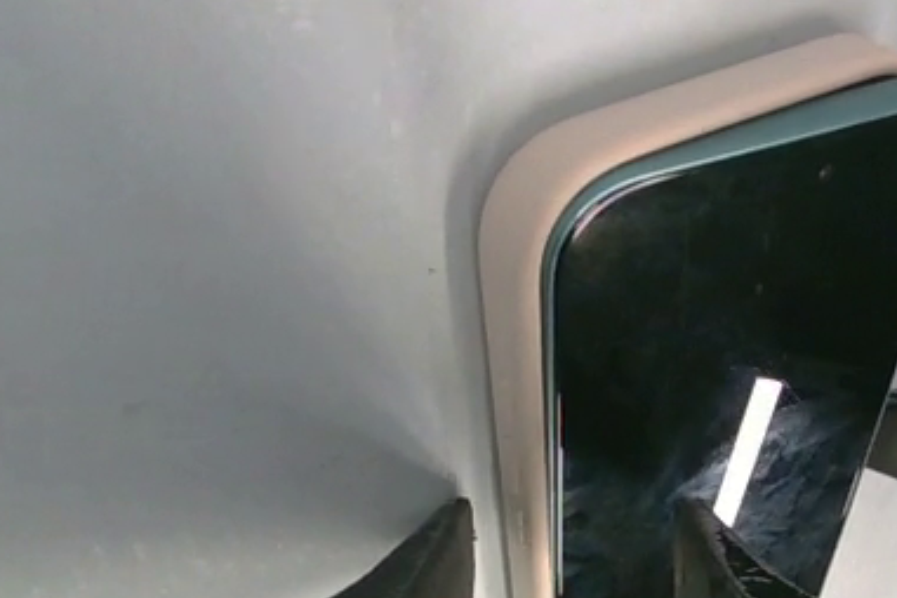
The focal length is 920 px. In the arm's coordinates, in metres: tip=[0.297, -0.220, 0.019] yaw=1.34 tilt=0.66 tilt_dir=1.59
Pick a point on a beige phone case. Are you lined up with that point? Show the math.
Beige phone case: pixel (514, 432)
Going straight down, the gripper lands at: (566, 523)
Offset right in the picture ≈ -0.005 m
Offset up in the picture ≈ 0.018 m
Picture right, in the arm's axes = (cos(yaw), sin(yaw)) = (cos(1.34), sin(1.34)) = (0.229, 0.973)
Picture up, in the arm's axes = (-sin(yaw), cos(yaw)) = (-0.973, 0.229)
Move = offset right × picture right + offset up × picture up = -0.005 × (0.229, 0.973) + 0.018 × (-0.973, 0.229) = (-0.019, -0.001) m
Target = tip + move = (0.297, -0.220) + (-0.019, -0.001) = (0.278, -0.221) m
Length of the move = √((-0.019)² + (-0.001)²) = 0.019 m
Lined up (within 0.02 m)? 0.019 < 0.02, so yes
